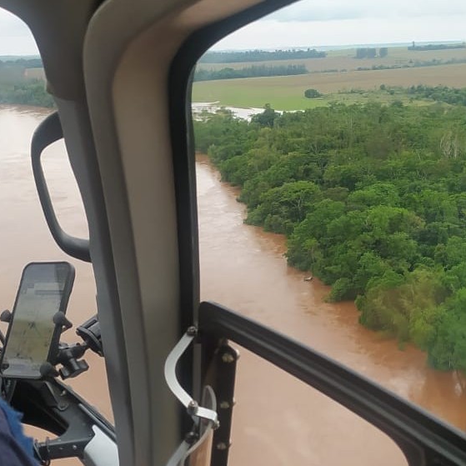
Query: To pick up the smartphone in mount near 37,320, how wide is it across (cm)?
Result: Around 6.7 cm, I'd say.
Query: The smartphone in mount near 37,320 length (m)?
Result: About 0.154 m.
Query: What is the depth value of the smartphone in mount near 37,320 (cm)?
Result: It's roughly 115.2 cm from the lens.
